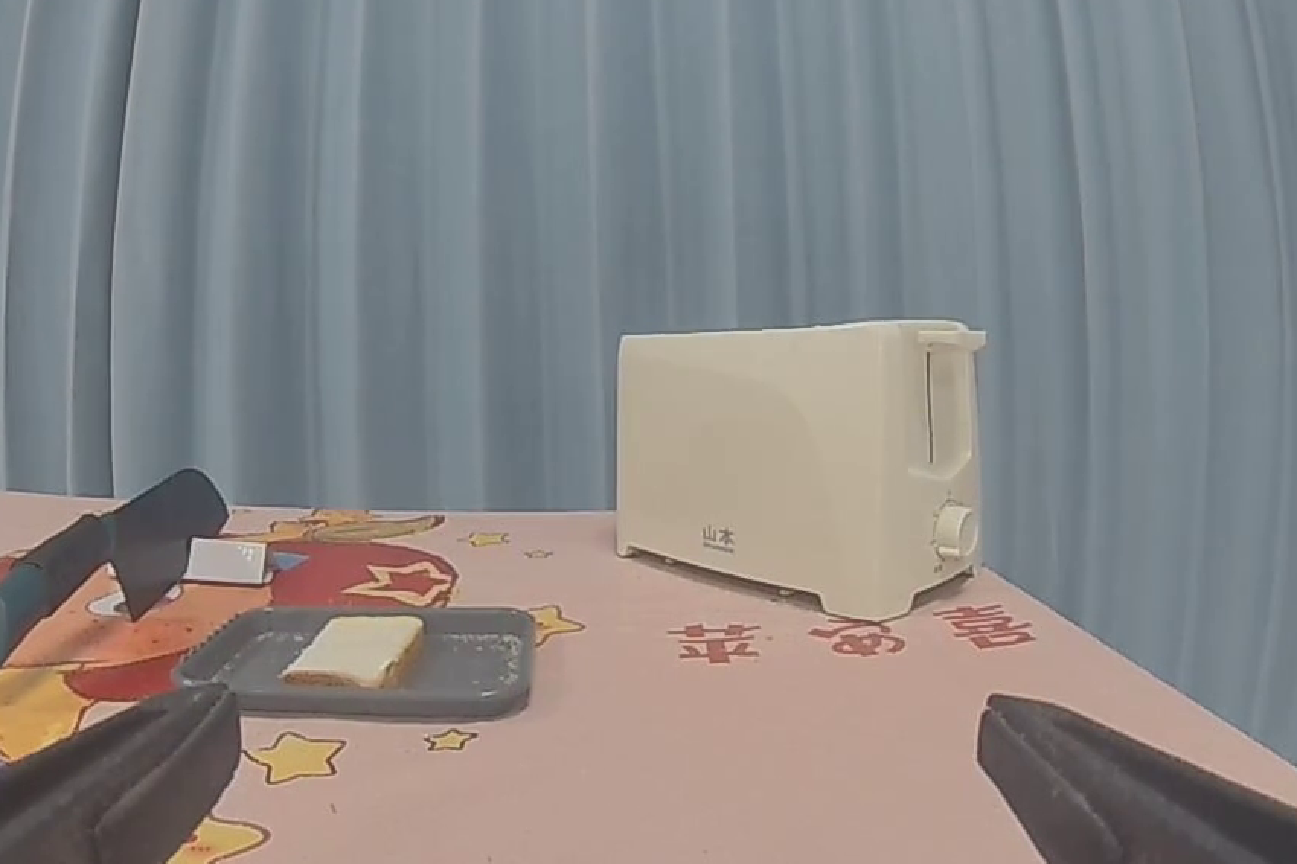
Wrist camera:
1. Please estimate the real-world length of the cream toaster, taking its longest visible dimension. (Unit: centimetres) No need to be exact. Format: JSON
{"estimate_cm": 23}
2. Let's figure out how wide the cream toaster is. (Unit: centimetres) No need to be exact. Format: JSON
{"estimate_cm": 15}
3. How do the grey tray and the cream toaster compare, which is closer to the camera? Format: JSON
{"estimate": "grey tray"}
